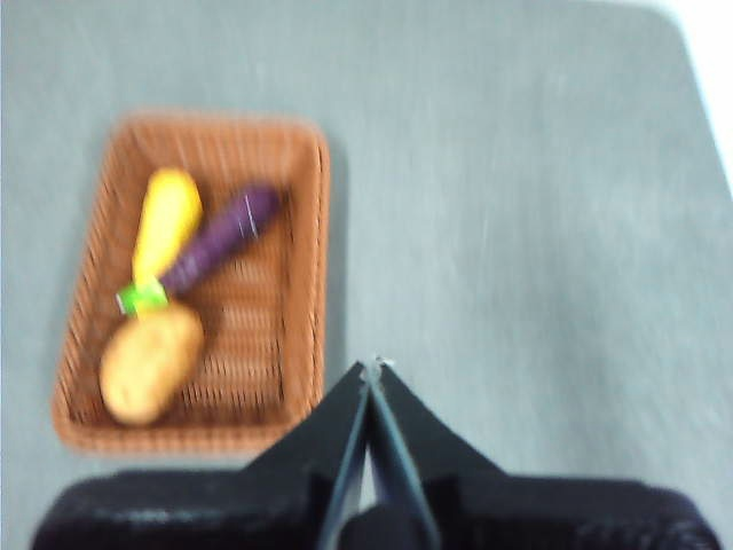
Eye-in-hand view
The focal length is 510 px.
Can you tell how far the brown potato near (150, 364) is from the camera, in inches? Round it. approximately 15 inches
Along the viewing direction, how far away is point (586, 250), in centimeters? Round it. approximately 56 centimeters
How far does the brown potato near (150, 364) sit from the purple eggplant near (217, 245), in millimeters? approximately 111 millimeters
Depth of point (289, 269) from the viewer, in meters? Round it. approximately 0.50 meters
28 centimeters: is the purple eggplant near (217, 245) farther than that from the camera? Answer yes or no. yes
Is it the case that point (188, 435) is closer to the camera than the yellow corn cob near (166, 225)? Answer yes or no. yes
